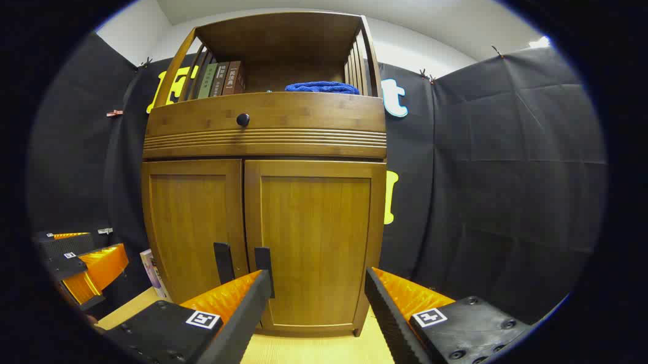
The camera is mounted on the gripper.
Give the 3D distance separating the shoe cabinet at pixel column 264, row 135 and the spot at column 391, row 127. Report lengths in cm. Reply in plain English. Looks like 88.3cm.
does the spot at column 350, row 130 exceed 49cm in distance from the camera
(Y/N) N
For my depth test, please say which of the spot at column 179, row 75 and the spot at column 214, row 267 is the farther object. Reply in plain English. The spot at column 179, row 75 lies farther out.
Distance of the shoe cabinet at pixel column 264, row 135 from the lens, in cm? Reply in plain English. The shoe cabinet at pixel column 264, row 135 sits about 35.7cm away.
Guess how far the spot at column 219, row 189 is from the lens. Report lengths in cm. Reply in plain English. The spot at column 219, row 189 sits about 35.9cm away.
